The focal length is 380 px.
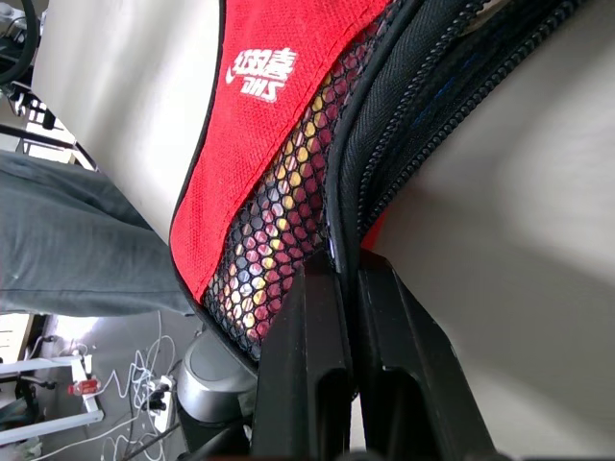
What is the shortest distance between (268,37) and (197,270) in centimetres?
8.7

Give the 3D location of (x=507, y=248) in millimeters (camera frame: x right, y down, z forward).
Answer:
(55, 5, 99)

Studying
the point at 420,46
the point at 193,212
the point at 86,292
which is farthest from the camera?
the point at 86,292

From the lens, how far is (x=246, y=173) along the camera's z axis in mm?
121

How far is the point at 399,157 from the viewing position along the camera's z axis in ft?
0.304

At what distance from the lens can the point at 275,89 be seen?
0.116m

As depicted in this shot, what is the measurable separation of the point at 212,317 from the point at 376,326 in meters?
0.074

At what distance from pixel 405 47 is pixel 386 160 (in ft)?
0.082

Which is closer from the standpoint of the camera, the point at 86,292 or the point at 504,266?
the point at 504,266

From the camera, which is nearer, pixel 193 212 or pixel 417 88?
pixel 417 88

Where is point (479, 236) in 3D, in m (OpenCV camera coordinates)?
(0.049, 0.002, 0.103)

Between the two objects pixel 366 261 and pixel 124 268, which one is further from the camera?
pixel 124 268

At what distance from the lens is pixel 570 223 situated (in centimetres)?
9.1

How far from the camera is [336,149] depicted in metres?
0.085

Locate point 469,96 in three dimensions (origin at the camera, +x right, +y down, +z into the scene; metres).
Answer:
(0.043, -0.034, 0.094)

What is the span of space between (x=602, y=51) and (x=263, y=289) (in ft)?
0.333

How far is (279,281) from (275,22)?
0.083 metres

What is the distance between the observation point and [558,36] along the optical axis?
0.301 ft

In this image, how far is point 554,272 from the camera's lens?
0.093m

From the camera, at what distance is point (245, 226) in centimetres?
11.5

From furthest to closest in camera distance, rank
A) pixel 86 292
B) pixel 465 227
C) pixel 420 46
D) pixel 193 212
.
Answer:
pixel 86 292, pixel 193 212, pixel 465 227, pixel 420 46

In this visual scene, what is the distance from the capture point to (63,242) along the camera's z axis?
0.663m

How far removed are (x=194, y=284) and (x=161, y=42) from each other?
0.657ft
